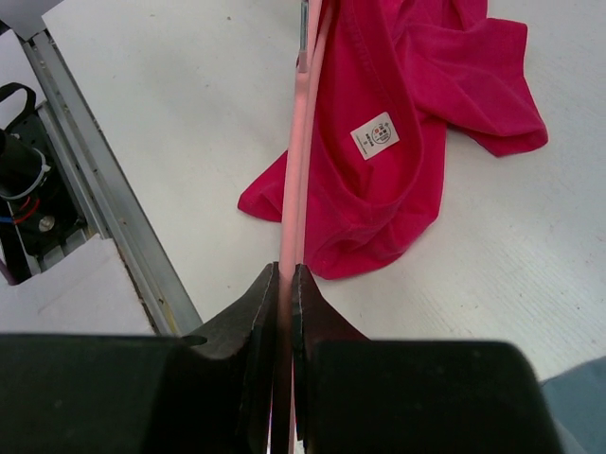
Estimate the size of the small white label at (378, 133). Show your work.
Actual size ≈ 2.8 cm
Edge pixels: (358, 146), (393, 125)
Apparent size = √((393 - 358)² + (146 - 125)²) = 41 px
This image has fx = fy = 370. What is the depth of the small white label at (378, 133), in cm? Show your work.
Distance = focal length · actual size / apparent size = 370 · 2.8 / 41 = 25.3 cm
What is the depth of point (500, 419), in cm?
3.1
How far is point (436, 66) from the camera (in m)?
0.319
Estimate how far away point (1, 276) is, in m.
0.406
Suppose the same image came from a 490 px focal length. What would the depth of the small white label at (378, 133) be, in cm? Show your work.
Distance = focal length · actual size / apparent size = 490 · 2.8 / 41 = 33.5 cm
